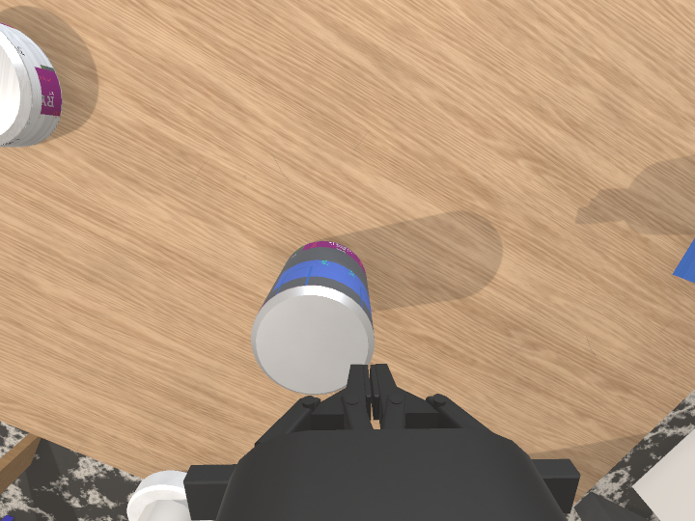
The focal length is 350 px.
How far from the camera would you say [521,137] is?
27.4cm

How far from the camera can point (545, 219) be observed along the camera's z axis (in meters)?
0.29

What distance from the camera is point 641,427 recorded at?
357 millimetres

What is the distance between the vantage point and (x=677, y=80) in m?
0.26

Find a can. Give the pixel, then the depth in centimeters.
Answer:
(315, 320), 20.1 centimeters

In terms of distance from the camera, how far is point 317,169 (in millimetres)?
282

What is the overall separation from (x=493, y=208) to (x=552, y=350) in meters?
0.15

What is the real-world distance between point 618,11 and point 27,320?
546mm

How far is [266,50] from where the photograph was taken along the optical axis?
0.842ft

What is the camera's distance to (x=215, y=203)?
29.1 cm

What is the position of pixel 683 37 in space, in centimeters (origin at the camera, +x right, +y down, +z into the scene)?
(24.2, -16.1, 25.3)

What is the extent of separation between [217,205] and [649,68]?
1.134 feet

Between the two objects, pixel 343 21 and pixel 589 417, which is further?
pixel 589 417

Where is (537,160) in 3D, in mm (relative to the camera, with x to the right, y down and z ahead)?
(151, -79, 279)

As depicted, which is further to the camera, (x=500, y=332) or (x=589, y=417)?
(x=589, y=417)

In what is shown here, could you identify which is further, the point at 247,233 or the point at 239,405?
the point at 239,405

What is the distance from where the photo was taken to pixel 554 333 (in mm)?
325

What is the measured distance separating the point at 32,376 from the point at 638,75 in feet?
1.93
